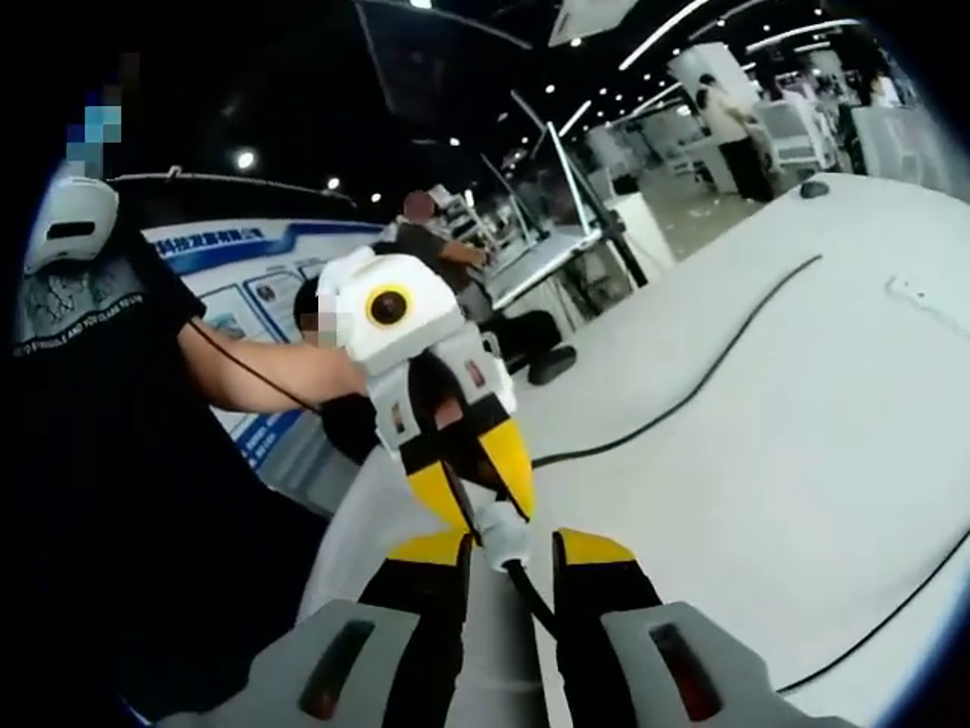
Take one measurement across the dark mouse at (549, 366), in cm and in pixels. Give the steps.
Physical size ≈ 9.4 cm
Edge pixels: (530, 380), (573, 349)
Size in the image = √((573 - 530)² + (380 - 349)²) = 53 px
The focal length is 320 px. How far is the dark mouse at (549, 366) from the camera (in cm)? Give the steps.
Distance = focal length × physical size / size in the image = 320 × 9.4 / 53 = 56.8 cm
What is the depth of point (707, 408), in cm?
29.2
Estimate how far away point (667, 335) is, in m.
0.436
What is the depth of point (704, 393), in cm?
31.1
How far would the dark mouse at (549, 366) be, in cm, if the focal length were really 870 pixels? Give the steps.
Distance = focal length × physical size / size in the image = 870 × 9.4 / 53 = 154.3 cm
